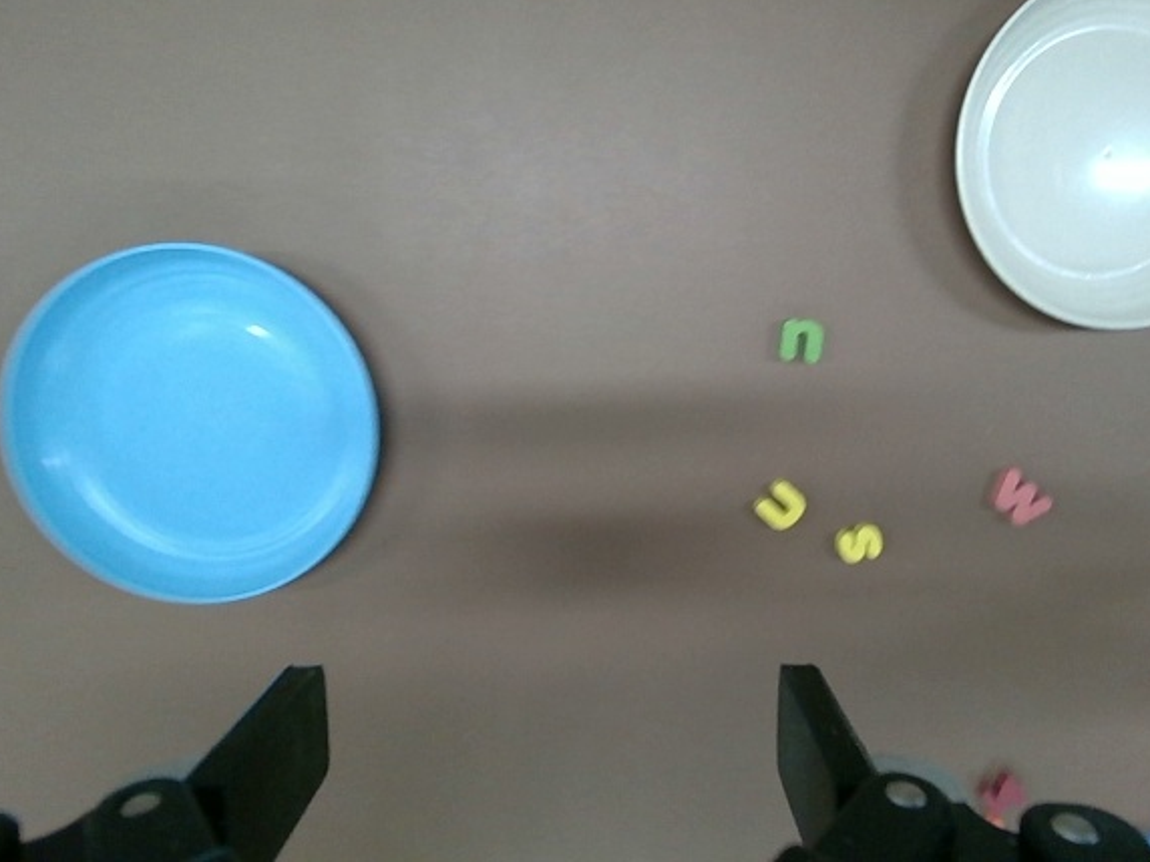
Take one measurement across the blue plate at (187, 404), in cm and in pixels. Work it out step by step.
True size ≈ 19.8 cm
Edge pixels: (188, 244), (188, 601)
Apparent size = 601 − 244 = 357 px
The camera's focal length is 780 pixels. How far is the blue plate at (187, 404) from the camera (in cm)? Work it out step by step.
Depth = focal length × true size ÷ apparent size = 780 × 19.8 ÷ 357 = 43.3 cm
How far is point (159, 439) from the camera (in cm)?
43.6
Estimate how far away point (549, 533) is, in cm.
46.2
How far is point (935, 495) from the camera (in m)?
0.471
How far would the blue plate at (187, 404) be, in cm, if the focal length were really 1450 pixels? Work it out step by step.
Depth = focal length × true size ÷ apparent size = 1450 × 19.8 ÷ 357 = 80.4 cm
